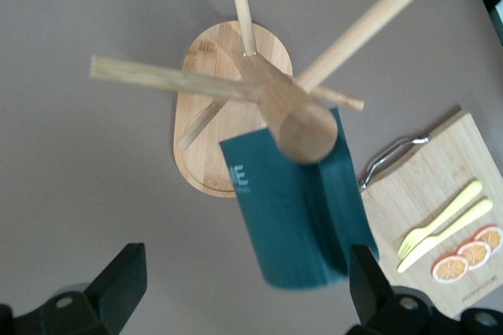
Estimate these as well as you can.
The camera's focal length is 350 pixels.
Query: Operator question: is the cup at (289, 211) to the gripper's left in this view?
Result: no
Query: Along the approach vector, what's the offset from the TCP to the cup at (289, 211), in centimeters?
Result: Roughly 0.9 centimeters ahead of the tips.
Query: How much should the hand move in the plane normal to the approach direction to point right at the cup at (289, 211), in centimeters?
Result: Move 2.0 centimeters to the right and 2.3 centimeters up.
